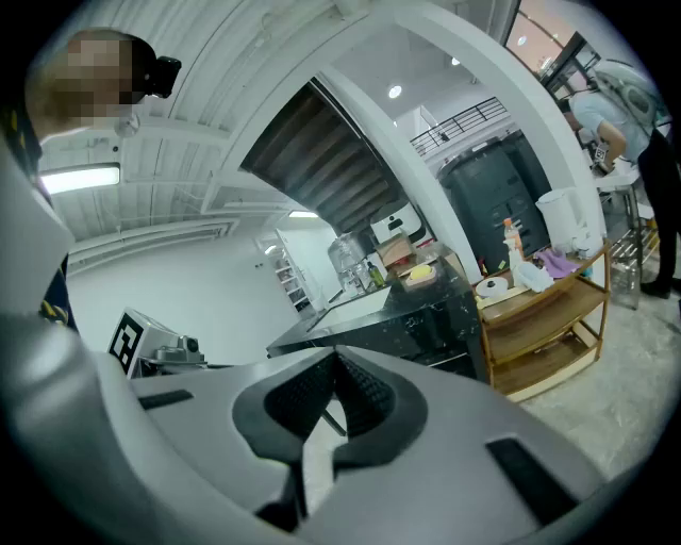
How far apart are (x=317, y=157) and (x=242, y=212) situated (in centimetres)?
146.9

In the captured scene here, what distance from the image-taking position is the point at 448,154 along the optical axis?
14.878 feet

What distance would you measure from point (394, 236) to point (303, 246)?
2.756 m

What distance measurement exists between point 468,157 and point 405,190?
1523 millimetres

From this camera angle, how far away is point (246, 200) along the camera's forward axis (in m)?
2.364

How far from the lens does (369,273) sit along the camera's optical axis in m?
0.898

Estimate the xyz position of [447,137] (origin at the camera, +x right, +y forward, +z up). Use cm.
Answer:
(408.0, 434.2, 494.1)

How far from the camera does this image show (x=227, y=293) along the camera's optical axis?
217.8cm

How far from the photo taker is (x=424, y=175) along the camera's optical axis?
0.855 meters

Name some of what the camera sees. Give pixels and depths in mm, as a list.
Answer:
- soap (418,271): 638 mm

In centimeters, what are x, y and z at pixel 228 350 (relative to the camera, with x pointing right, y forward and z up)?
(-152.4, 182.1, -112.6)

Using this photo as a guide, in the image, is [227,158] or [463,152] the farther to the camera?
[227,158]

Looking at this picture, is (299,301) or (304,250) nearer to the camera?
(304,250)

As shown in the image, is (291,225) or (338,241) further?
(291,225)

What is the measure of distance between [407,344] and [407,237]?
1.283m

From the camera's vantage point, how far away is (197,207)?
71.65 inches

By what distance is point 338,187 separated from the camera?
2.263m

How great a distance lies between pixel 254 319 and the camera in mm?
2343
